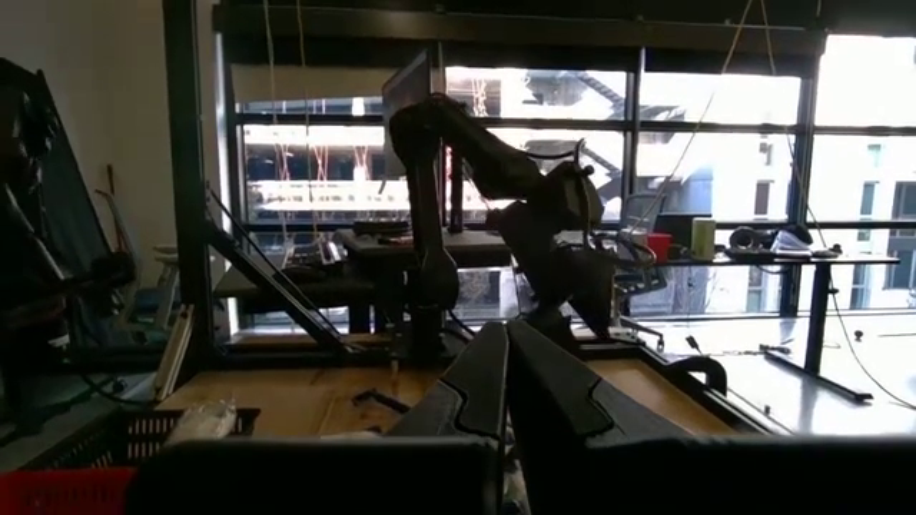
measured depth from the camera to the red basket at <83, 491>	35.4cm
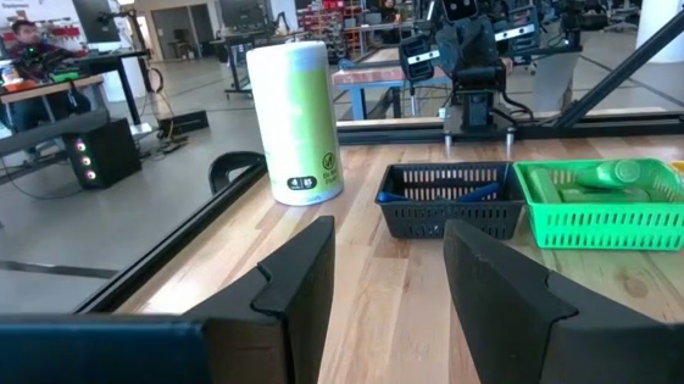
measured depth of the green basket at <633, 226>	38.0cm
